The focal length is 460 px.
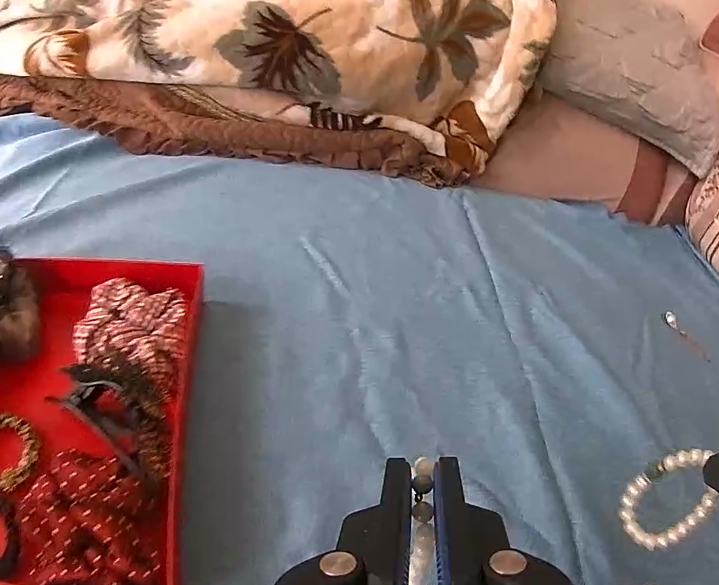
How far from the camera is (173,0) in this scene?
0.44 metres

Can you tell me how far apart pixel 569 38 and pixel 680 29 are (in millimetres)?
349

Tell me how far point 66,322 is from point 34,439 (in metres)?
0.10

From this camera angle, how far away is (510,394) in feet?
1.11

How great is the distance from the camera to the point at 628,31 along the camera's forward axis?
537 mm

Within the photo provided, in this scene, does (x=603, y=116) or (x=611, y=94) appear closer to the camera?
(x=611, y=94)

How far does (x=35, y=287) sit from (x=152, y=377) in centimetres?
14.6

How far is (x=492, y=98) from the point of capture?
50.6 cm

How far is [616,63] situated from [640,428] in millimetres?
483

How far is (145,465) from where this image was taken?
0.681 ft

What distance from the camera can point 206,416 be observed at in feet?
0.90

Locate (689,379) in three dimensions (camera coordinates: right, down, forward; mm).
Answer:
(347, 83, 391)

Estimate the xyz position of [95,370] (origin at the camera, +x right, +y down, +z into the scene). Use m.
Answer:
(-0.156, 0.039, 0.235)

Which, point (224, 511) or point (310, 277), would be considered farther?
point (310, 277)

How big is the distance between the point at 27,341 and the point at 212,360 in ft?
0.46

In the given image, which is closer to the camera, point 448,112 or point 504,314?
point 504,314

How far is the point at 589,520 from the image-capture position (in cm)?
26.0

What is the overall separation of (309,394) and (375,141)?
0.35 meters

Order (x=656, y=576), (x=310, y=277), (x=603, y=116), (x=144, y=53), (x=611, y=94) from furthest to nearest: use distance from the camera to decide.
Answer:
1. (x=603, y=116)
2. (x=611, y=94)
3. (x=144, y=53)
4. (x=310, y=277)
5. (x=656, y=576)

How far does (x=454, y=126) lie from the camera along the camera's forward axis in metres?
0.56

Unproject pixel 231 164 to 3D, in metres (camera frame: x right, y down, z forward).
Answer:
(-0.151, -0.151, 0.513)

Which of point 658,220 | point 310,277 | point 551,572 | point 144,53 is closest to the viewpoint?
point 551,572

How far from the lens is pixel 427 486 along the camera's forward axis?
119mm
